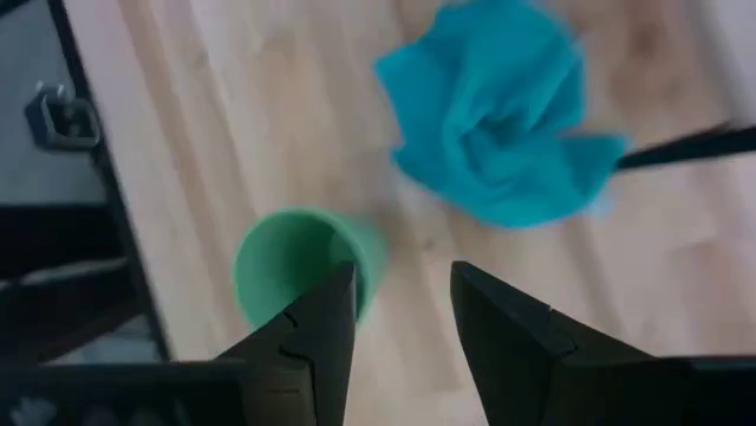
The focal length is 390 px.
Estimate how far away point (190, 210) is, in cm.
37.8
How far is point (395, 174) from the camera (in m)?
0.327
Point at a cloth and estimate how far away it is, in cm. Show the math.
Pixel: (496, 113)
Edge pixels: (397, 163), (582, 73)
Size in pixels = √((582 − 397)² + (163 − 73)²) = 206 px
Physical size ≈ 14.7 cm
Depth = focal length × physical size ÷ size in pixels = 390 × 14.7 ÷ 206 = 27.8 cm
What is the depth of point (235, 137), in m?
0.362
